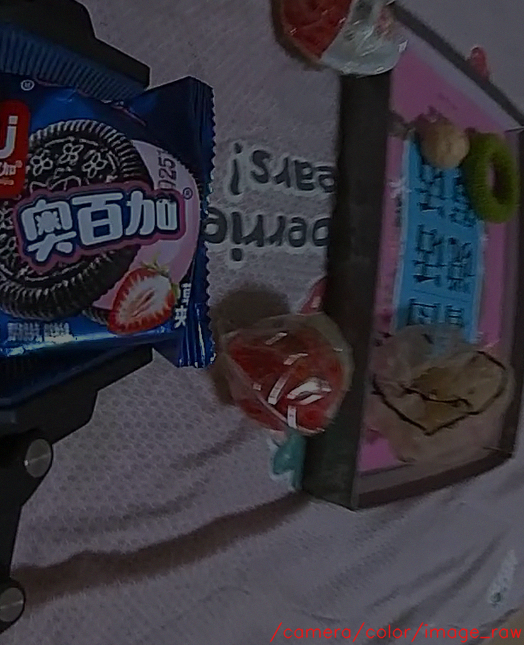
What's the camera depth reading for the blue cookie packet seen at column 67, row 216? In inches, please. 3.7
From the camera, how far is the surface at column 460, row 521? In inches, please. 16.3
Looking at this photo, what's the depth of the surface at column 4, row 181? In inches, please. 3.4
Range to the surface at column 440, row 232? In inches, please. 14.2
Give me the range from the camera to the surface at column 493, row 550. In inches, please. 18.5
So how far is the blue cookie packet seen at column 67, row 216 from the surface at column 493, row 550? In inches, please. 21.0
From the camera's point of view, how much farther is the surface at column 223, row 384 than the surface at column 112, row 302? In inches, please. 5.2
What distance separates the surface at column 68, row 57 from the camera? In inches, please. 3.2
